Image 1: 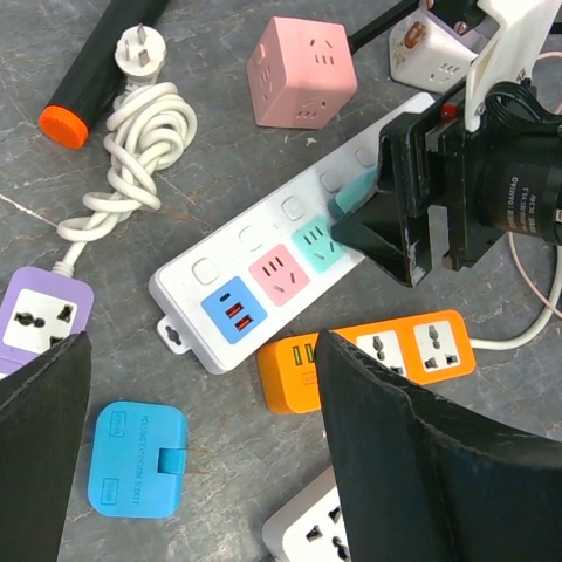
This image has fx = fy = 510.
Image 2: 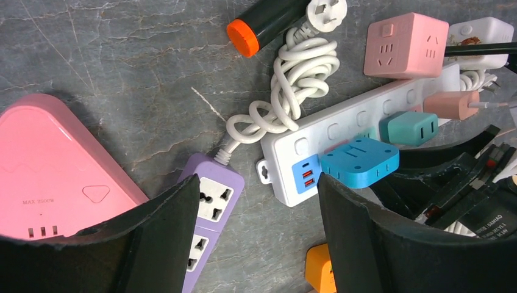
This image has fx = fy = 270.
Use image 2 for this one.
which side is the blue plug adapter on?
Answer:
Right.
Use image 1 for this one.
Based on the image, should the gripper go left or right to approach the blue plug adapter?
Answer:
Left.
